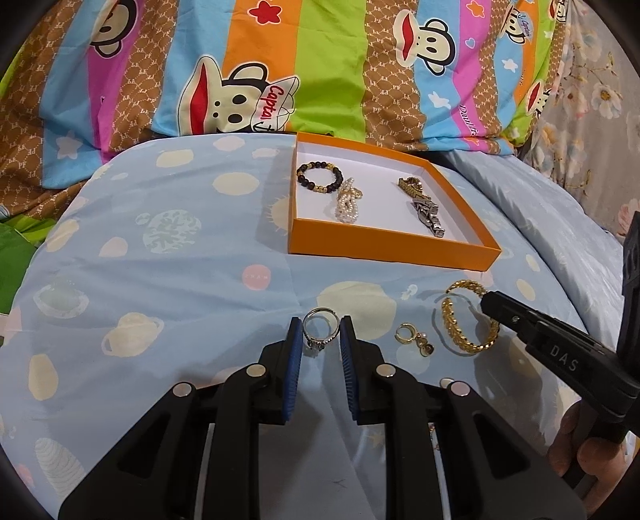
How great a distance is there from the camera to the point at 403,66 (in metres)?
0.421

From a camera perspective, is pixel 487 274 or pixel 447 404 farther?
pixel 487 274

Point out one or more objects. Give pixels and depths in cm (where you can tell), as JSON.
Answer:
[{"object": "orange box", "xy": [384, 244], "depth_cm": 18.5}, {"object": "silver ring", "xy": [320, 329]}]

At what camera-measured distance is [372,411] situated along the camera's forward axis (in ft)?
0.219

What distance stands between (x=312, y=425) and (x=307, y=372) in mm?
31

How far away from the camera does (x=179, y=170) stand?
242 mm

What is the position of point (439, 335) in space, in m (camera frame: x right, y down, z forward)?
(0.087, 0.055, 0.158)

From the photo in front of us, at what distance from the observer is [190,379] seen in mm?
108

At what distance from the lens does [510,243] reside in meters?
0.284

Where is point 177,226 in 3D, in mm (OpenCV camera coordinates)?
(-120, -28, 181)

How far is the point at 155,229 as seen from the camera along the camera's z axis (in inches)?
6.83

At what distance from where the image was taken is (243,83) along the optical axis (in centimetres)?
33.3

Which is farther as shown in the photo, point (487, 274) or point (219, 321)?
point (487, 274)

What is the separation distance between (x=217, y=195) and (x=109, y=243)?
11.4 centimetres

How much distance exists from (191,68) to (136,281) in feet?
1.272

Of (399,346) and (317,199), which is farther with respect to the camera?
(317,199)

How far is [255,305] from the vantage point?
14.9cm

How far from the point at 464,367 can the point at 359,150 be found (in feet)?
1.005
